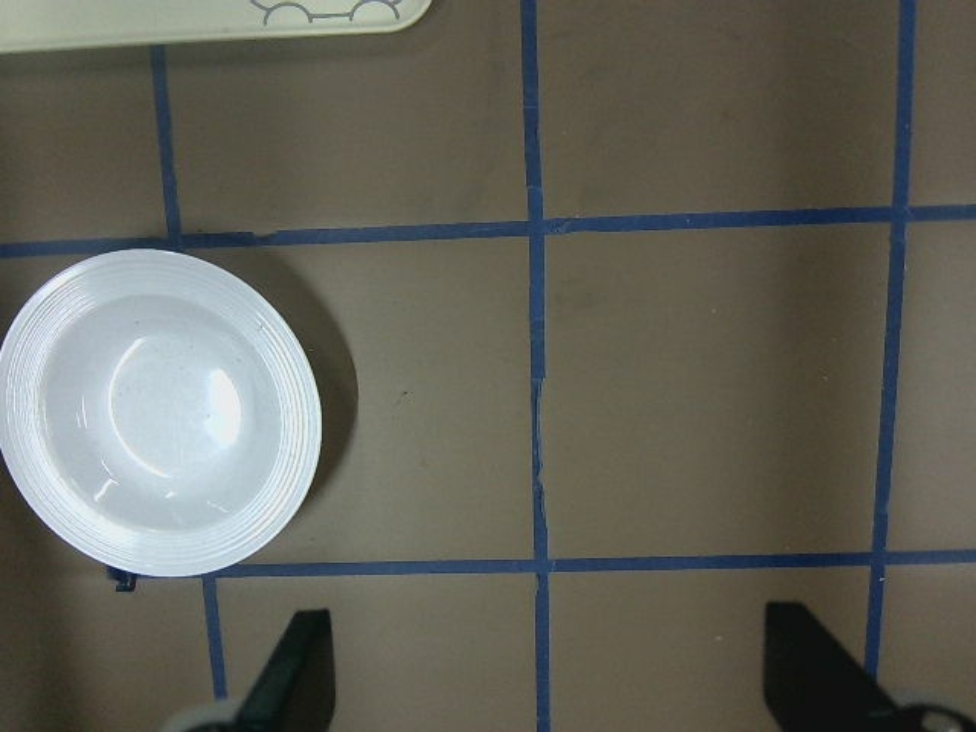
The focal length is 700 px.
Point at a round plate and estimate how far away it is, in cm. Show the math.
Position in the image: (159, 412)
Edge pixels: (160, 252), (160, 577)
Size in the image = 577 - 252 = 325 px
Actual size ≈ 22.1 cm
Depth = focal length · actual size / size in the image = 700 · 22.1 / 325 = 47.6 cm
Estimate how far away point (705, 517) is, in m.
0.499
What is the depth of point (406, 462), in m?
0.499
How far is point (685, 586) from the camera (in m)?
0.507
